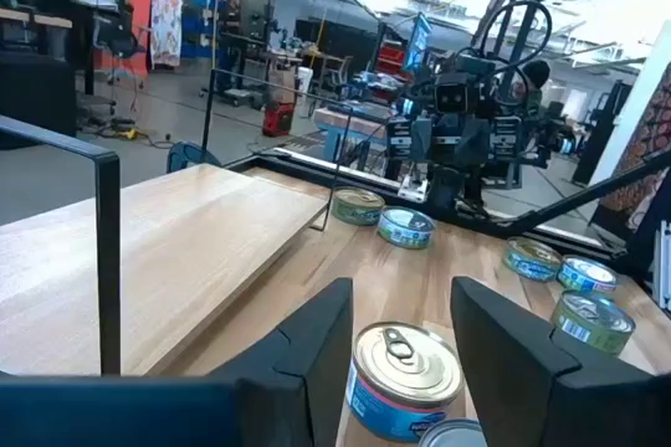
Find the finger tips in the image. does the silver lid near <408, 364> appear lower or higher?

lower

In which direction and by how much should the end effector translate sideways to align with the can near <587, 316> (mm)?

239 mm right

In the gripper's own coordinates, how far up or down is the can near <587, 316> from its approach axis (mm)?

199 mm down

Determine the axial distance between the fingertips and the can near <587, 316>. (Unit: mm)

304 mm

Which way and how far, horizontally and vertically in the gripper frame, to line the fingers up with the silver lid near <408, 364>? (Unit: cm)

1.6 cm right, 13.7 cm down

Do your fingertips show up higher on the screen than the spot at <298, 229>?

no

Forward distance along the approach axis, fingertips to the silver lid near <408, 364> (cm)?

14.3 cm

